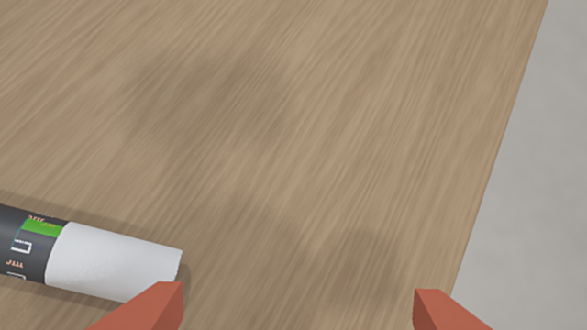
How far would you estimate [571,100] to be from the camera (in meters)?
1.711

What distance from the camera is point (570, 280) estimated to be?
138.9 cm

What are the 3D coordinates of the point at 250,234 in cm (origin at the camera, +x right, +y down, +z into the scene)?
(-1.7, 2.8, 17.8)

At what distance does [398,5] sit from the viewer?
0.252 meters

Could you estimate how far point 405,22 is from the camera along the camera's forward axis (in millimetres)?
249

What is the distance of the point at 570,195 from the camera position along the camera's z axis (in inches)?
60.00

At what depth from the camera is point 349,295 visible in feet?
0.591

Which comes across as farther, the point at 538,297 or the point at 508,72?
the point at 538,297

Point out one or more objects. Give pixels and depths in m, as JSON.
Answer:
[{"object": "battery", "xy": [81, 256], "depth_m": 0.139}]

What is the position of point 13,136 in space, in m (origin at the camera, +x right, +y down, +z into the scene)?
(-0.104, -0.011, 0.166)

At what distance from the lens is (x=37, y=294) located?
149 millimetres

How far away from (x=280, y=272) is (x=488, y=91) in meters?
0.157

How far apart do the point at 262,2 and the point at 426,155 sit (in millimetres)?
111

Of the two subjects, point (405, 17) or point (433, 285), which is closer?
point (433, 285)

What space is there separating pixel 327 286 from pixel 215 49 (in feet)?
0.383

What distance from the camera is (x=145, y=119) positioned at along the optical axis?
0.184m

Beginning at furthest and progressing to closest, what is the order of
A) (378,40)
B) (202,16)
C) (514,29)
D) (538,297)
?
1. (538,297)
2. (514,29)
3. (378,40)
4. (202,16)

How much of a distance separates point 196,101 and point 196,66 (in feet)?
0.058
